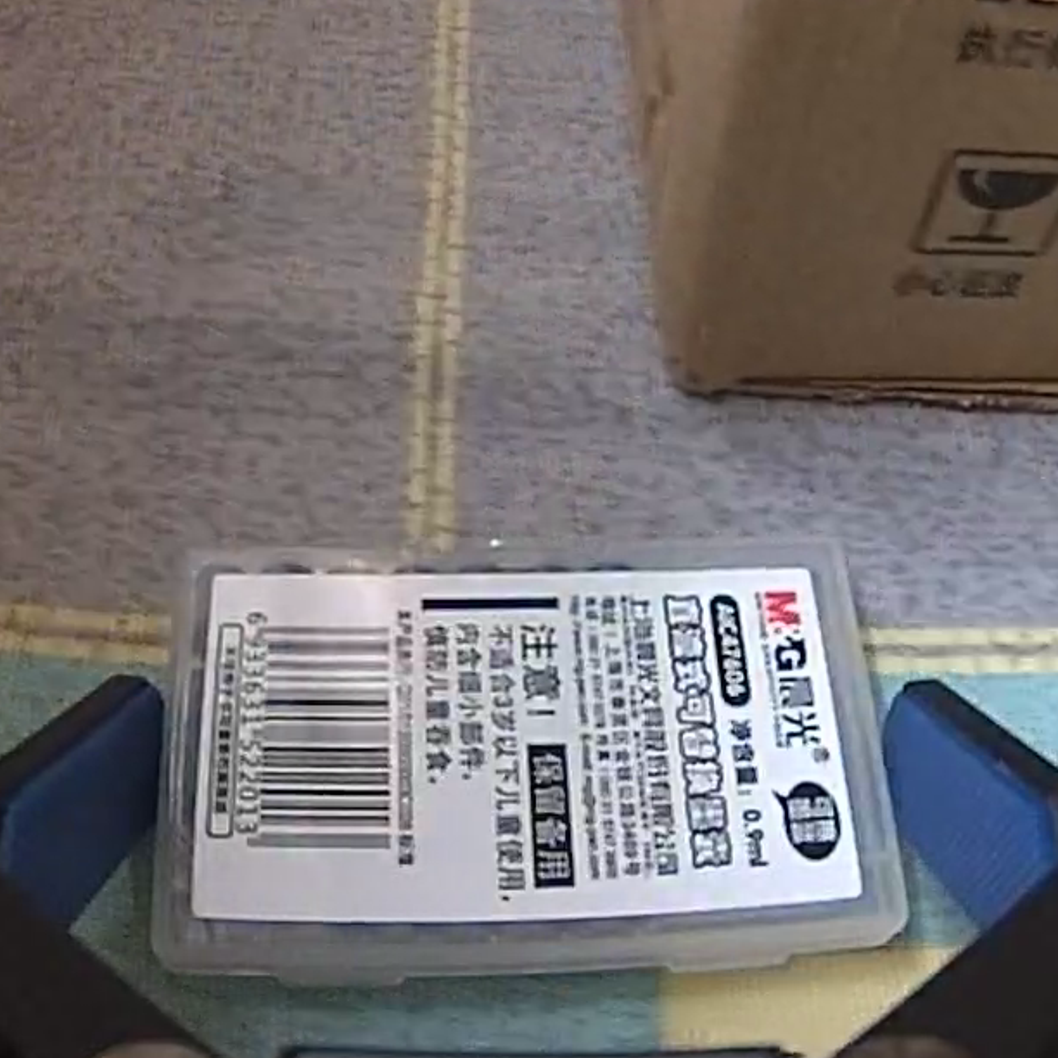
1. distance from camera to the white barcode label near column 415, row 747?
143 mm
